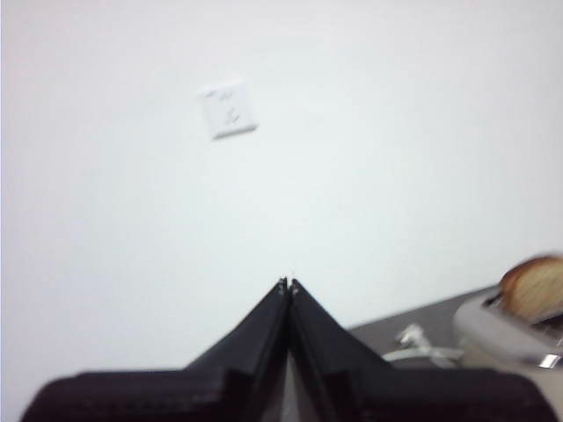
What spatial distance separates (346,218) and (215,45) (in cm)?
42.4

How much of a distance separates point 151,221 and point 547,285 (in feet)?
2.13

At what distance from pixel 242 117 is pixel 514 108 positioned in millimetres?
578

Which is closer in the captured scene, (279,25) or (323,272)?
(279,25)

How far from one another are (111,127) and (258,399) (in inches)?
29.99

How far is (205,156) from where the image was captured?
774 mm

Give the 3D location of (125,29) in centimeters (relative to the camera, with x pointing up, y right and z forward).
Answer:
(32.8, -29.2, 72.1)

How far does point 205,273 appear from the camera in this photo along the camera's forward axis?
808mm

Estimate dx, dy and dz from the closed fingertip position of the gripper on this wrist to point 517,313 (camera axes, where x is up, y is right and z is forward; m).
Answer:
(-0.086, 0.255, 0.314)

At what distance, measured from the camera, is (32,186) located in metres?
0.73

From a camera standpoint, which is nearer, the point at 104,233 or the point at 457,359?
the point at 457,359

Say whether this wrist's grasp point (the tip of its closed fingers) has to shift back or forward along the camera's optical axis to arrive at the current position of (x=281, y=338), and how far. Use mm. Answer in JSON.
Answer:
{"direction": "back", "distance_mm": 25}

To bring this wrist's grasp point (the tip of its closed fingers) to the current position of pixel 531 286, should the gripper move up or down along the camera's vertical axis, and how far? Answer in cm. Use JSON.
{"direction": "down", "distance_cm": 6.0}

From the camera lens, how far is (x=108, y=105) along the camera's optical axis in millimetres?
735

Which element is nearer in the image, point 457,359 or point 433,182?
point 457,359

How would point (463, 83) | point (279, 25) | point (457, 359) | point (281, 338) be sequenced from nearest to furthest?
point (281, 338) → point (457, 359) → point (279, 25) → point (463, 83)

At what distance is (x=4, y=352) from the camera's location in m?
0.77

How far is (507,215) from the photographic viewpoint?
2.959 feet

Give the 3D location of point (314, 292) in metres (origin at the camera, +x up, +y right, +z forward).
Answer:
(-0.173, 0.057, 0.856)

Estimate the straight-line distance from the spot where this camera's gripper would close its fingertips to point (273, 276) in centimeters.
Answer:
71.0

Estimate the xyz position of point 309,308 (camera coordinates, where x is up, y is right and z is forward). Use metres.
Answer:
(-0.026, 0.006, 0.106)

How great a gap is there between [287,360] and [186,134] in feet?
2.29

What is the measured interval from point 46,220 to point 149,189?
19.4 centimetres

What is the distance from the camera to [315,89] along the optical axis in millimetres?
785

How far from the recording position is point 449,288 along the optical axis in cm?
91.2

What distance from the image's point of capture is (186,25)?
28.93 inches

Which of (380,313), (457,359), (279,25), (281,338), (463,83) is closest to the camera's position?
(281,338)
